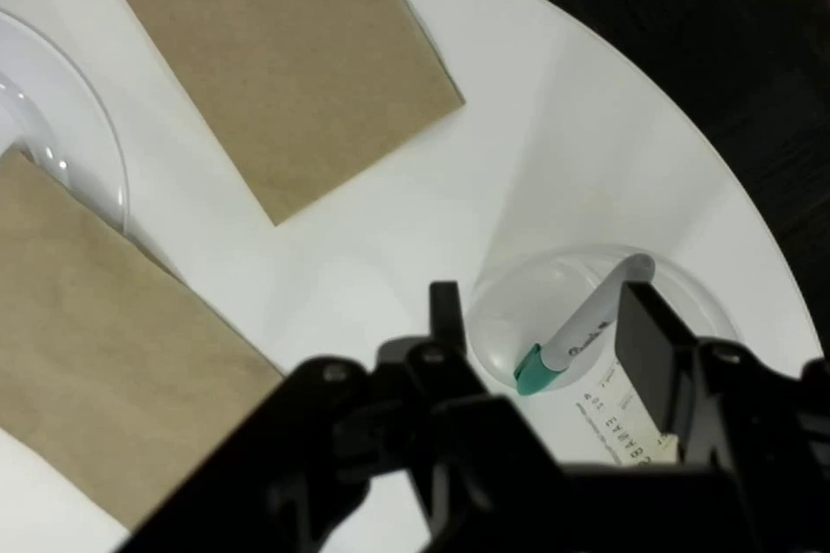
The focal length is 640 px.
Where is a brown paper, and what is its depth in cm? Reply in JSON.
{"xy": [83, 348], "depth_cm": 29.4}
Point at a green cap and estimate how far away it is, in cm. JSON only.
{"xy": [535, 374], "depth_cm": 26.8}
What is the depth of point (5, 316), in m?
0.290
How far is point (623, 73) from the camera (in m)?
0.289
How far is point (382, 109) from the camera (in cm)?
28.6
